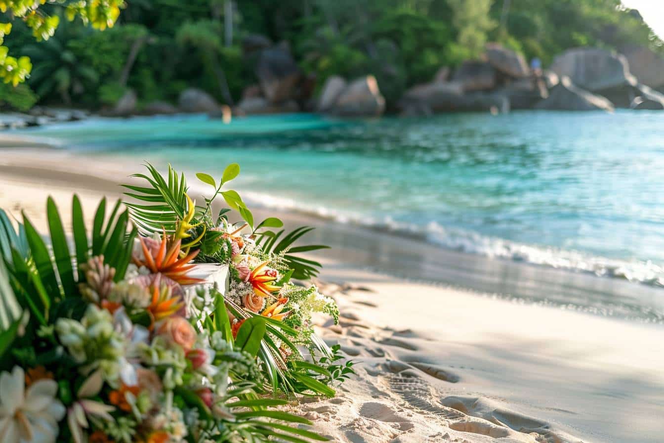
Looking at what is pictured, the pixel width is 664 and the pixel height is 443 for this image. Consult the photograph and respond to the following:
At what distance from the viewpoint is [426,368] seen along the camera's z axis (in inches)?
106

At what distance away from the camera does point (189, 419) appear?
1.21 metres

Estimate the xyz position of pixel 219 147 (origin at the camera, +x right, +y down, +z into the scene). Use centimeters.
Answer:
(-345, -227, 1734)

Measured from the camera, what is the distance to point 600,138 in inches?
719

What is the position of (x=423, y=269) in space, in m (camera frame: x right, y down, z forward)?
(0.87, 0.45, 5.34)

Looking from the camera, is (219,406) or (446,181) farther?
(446,181)

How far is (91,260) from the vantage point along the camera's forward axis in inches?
48.3

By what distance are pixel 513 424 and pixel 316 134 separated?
19.3 m

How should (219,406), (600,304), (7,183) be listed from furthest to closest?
(7,183) > (600,304) > (219,406)

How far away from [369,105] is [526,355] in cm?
2681

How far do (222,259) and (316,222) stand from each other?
5303 millimetres

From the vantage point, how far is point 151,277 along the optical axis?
52.3 inches

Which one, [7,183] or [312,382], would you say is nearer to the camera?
[312,382]

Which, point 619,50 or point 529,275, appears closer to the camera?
point 529,275

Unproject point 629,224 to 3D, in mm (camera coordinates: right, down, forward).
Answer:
(4098, 44, 7770)

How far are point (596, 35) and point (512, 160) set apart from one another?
30736 mm

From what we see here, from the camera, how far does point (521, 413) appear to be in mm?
2193

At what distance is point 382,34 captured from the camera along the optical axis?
112ft

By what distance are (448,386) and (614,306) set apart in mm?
2681

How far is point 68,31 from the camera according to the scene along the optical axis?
386 inches

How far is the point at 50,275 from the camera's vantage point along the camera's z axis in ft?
4.22

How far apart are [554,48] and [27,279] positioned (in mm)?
41856

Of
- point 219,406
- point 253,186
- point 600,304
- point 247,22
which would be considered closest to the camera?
point 219,406
